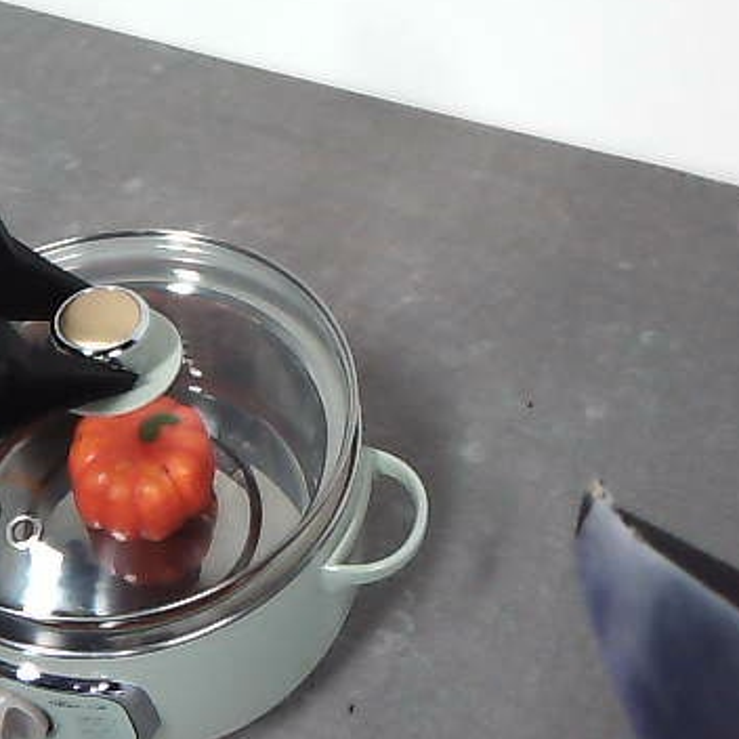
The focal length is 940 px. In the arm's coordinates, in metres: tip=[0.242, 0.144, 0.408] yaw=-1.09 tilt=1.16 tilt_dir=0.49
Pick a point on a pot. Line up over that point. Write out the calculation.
Pot: at (173, 677)
Going straight down, the gripper lands: below the picture
Offset right in the picture: about -0.031 m
Offset up in the picture: about 0.109 m
Picture right, in the arm's axes = (cos(yaw), sin(yaw)) = (cos(-1.09), sin(-1.09)) = (0.462, -0.887)
Picture up, in the arm's axes = (-sin(yaw), cos(yaw)) = (0.887, 0.462)
Move = offset right * picture right + offset up * picture up = -0.031 * (0.462, -0.887) + 0.109 * (0.887, 0.462) = (0.082, 0.078) m
Target = tip + move = (0.242, 0.144) + (0.082, 0.078) = (0.324, 0.222) m
Length of the move = sqrt(0.082^2 + 0.078^2) = 0.113 m
Lined up already (within 0.02 m)? 0.113 >= 0.02, so no
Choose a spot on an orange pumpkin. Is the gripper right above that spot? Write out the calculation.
Orange pumpkin: at (143, 467)
Going straight down, the gripper lands: below the picture
Offset right in the picture: about -0.054 m
Offset up in the picture: about 0.217 m
Picture right, in the arm's axes = (cos(yaw), sin(yaw)) = (cos(-1.09), sin(-1.09)) = (0.462, -0.887)
Picture up, in the arm's axes = (-sin(yaw), cos(yaw)) = (0.887, 0.462)
Move = offset right * picture right + offset up * picture up = -0.054 * (0.462, -0.887) + 0.217 * (0.887, 0.462) = (0.168, 0.148) m
Target = tip + move = (0.242, 0.144) + (0.168, 0.148) = (0.410, 0.292) m
Length of the move = sqrt(0.168^2 + 0.148^2) = 0.224 m
Lined up (within 0.02 m)? 0.224 >= 0.02, so no
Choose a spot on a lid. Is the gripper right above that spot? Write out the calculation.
Lid: at (265, 362)
Going straight down, the gripper lands: below the picture
Offset right in the picture: about 0.009 m
Offset up in the picture: about 0.294 m
Picture right, in the arm's axes = (cos(yaw), sin(yaw)) = (cos(-1.09), sin(-1.09)) = (0.462, -0.887)
Picture up, in the arm's axes = (-sin(yaw), cos(yaw)) = (0.887, 0.462)
Move = offset right * picture right + offset up * picture up = 0.009 * (0.462, -0.887) + 0.294 * (0.887, 0.462) = (0.265, 0.128) m
Target = tip + move = (0.242, 0.144) + (0.265, 0.128) = (0.507, 0.272) m
Length of the move = sqrt(0.265^2 + 0.128^2) = 0.294 m
Lined up (within 0.02 m)? 0.294 >= 0.02, so no
